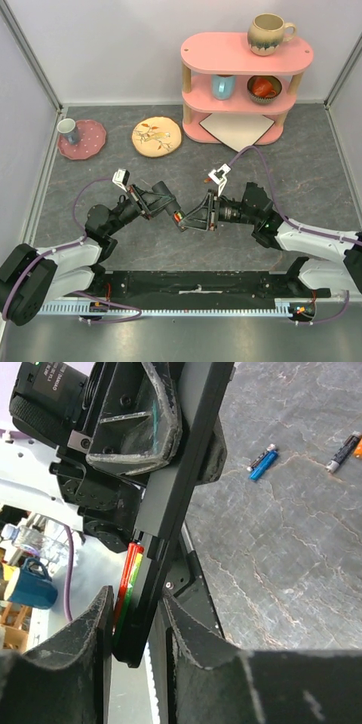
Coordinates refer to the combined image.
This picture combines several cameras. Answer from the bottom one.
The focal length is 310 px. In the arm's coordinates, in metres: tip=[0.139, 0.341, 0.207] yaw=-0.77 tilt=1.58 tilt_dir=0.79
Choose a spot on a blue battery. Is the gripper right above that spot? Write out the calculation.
Blue battery: pixel (264, 464)
Spot straight below the gripper: (325, 677)
Error right in the image ≈ 0.029 m (measured parallel to the ground, though from here the point appears left of the landing spot)
Error up in the image ≈ 0.250 m
Image right, in the arm's axes = (cos(yaw), sin(yaw)) = (cos(-0.77), sin(-0.77)) = (0.718, -0.696)
Image up, in the arm's axes = (-sin(yaw), cos(yaw)) = (0.696, 0.718)
Move = error right × image right + error up × image up = 0.029 × (0.718, -0.696) + 0.250 × (0.696, 0.718) = (0.195, 0.159) m
Target = tip + move = (0.139, 0.341) + (0.195, 0.159) = (0.334, 0.500) m
Length of the move = √(0.195² + 0.159²) = 0.252 m
Lined up (within 0.02 m)? 0.252 ≥ 0.02, so no
